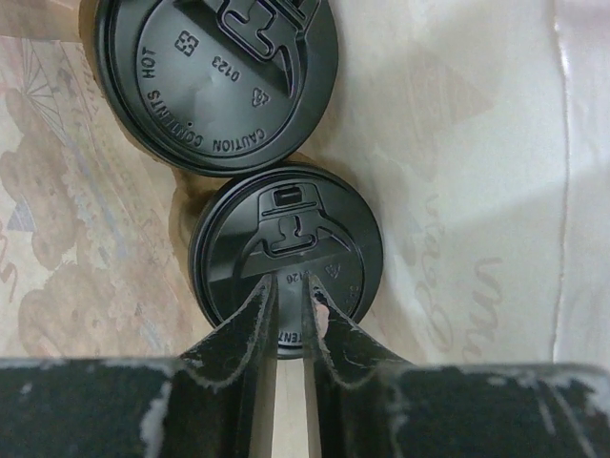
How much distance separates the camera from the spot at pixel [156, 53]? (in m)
Its depth is about 0.150 metres.
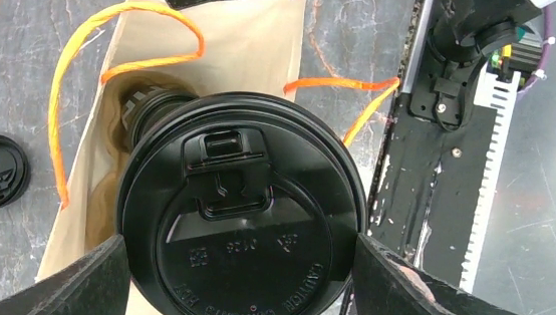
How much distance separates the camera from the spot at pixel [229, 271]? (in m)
Its depth is about 0.143 metres.
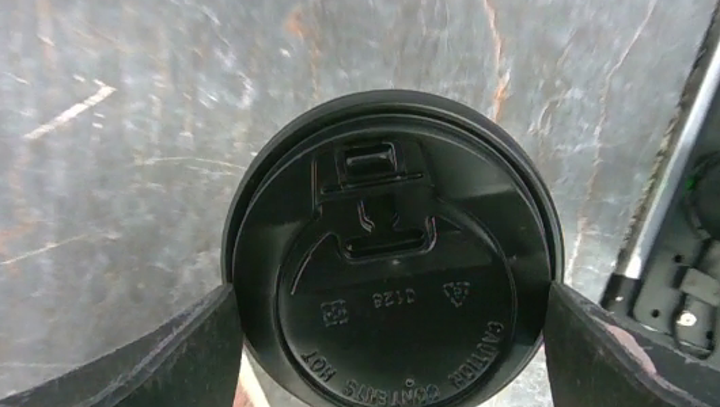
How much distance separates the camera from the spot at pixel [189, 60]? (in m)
Its depth is about 0.416 metres.
